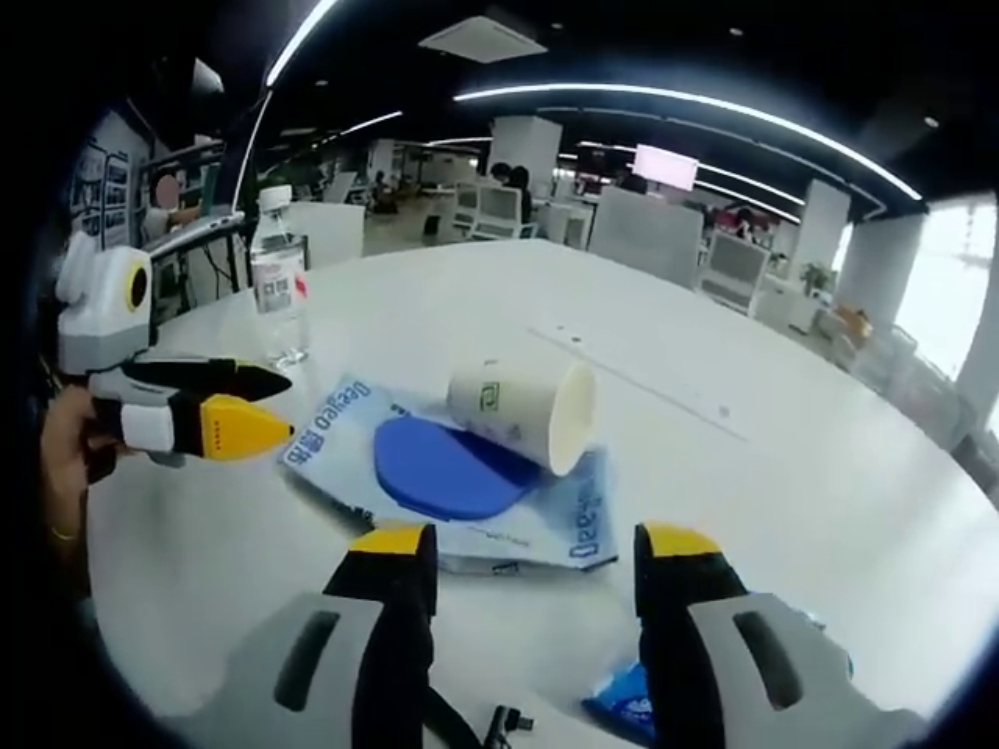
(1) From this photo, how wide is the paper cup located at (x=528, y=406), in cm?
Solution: 5.7 centimetres.
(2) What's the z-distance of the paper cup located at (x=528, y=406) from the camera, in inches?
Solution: 7.1 inches.
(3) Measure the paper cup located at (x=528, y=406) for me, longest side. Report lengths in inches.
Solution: 3.7 inches.
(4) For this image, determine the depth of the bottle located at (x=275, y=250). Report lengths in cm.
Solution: 20.6 centimetres.
